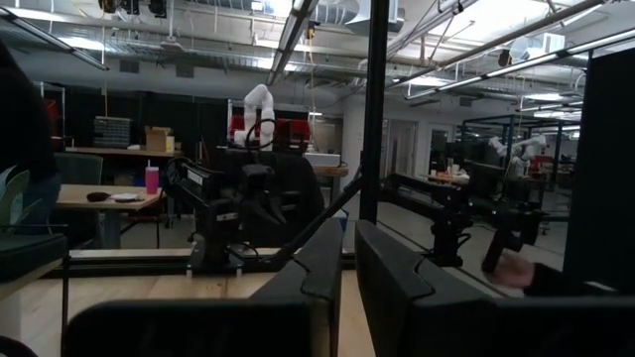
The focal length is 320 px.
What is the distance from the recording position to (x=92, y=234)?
2.184 metres

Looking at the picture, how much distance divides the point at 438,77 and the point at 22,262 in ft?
17.698

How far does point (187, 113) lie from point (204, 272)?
13.272 feet

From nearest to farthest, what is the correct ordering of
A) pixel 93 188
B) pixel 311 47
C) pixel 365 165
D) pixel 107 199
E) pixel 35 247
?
pixel 35 247
pixel 365 165
pixel 107 199
pixel 93 188
pixel 311 47

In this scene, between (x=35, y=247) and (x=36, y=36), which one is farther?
(x=36, y=36)

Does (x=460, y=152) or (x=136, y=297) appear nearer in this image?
(x=136, y=297)

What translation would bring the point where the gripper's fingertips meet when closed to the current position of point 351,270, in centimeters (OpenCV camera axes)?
(7.0, 20.2, 69.2)

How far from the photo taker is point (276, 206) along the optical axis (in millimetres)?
614

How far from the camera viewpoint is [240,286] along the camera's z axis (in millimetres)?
671

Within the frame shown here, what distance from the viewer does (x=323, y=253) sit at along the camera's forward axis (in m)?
0.078

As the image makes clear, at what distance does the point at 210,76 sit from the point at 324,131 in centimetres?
190.6

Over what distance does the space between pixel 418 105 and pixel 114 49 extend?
4.464m

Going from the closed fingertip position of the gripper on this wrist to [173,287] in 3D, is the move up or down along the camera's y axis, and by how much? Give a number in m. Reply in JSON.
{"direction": "down", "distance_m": 0.195}

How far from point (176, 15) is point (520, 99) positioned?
5069 millimetres

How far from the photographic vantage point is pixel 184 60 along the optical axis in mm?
4713

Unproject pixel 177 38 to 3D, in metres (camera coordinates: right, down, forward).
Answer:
(-1.930, -1.941, 4.310)

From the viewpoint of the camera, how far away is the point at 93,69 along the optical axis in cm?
452.6

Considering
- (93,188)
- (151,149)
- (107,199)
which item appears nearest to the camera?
(107,199)

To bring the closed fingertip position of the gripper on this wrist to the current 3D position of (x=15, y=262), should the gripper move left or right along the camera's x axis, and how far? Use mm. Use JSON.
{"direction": "left", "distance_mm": 305}

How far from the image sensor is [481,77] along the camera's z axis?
4.678 meters

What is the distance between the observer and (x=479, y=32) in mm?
4067

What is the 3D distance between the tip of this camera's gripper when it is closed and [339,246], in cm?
2.6

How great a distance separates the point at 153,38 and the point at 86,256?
455.9 centimetres

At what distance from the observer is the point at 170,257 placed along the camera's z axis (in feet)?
2.510

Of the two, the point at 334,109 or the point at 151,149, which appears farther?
the point at 334,109

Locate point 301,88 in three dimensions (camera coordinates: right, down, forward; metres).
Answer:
(-0.288, -1.435, 4.962)

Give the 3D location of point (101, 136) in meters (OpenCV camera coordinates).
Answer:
(-2.591, -0.537, 3.781)
